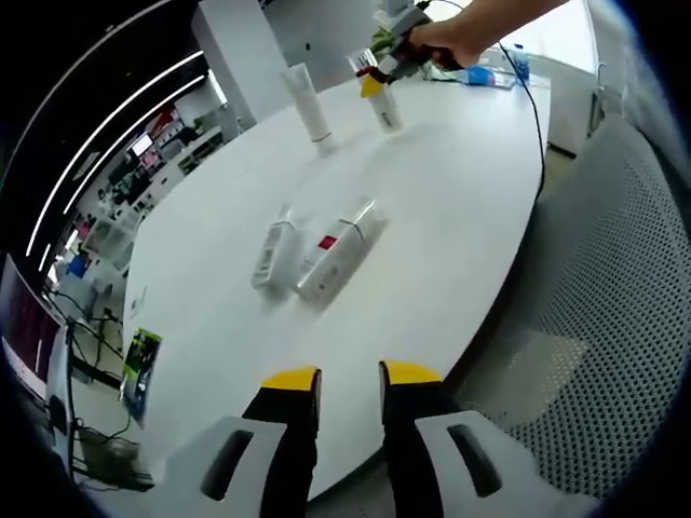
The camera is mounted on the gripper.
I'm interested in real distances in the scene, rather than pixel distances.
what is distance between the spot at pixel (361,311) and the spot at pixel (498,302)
118 mm
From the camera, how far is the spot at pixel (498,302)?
159 mm
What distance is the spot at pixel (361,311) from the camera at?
190 mm
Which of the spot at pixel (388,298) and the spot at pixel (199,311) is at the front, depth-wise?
the spot at pixel (388,298)
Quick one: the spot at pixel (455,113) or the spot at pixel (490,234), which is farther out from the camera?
the spot at pixel (455,113)
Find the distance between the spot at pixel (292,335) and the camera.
194 mm
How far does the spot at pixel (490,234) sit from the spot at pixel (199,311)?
354 mm
